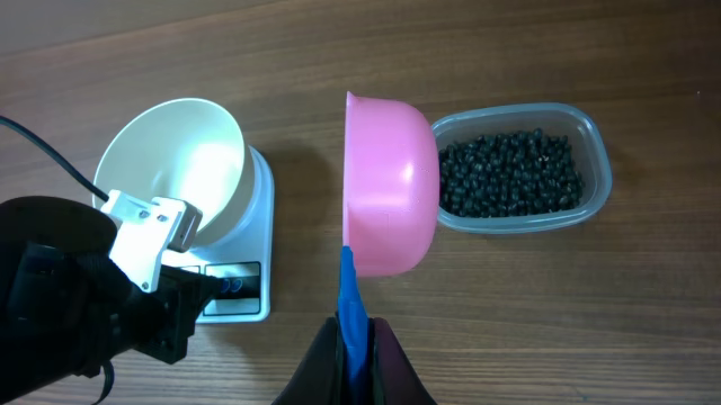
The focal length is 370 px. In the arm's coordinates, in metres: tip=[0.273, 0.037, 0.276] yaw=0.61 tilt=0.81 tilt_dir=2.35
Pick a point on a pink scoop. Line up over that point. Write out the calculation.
Pink scoop: at (391, 174)
Spot straight below the gripper: (406, 340)
Error right in the image ~ 0.010 m (measured parallel to the ground, though from here the point appears left of the landing spot)
Error up in the image ~ 0.046 m
Image right, in the arm's axes = (cos(yaw), sin(yaw)) = (cos(0.61), sin(0.61)) = (0.820, 0.573)
Image up, in the arm's axes = (-sin(yaw), cos(yaw)) = (-0.573, 0.820)
Move = error right * image right + error up * image up = 0.010 * (0.820, 0.573) + 0.046 * (-0.573, 0.820) = (-0.018, 0.043) m
Target = tip + move = (0.273, 0.037) + (-0.018, 0.043) = (0.255, 0.080) m
Length of the move = sqrt((-0.018)**2 + 0.043**2) = 0.047 m
Already lined up (within 0.02 m)? 0.047 >= 0.02, so no
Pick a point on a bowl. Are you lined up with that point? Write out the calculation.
Bowl: at (176, 156)
Spot straight below the gripper: (406, 340)
Error right in the image ~ -0.262 m
Error up in the image ~ 0.200 m
Image right, in the arm's axes = (cos(yaw), sin(yaw)) = (cos(0.61), sin(0.61)) = (0.820, 0.573)
Image up, in the arm's axes = (-sin(yaw), cos(yaw)) = (-0.573, 0.820)
Move = error right * image right + error up * image up = -0.262 * (0.820, 0.573) + 0.200 * (-0.573, 0.820) = (-0.329, 0.014) m
Target = tip + move = (0.273, 0.037) + (-0.329, 0.014) = (-0.056, 0.051) m
Length of the move = sqrt((-0.329)**2 + 0.014**2) = 0.329 m
Lined up (within 0.02 m)? 0.329 >= 0.02, so no
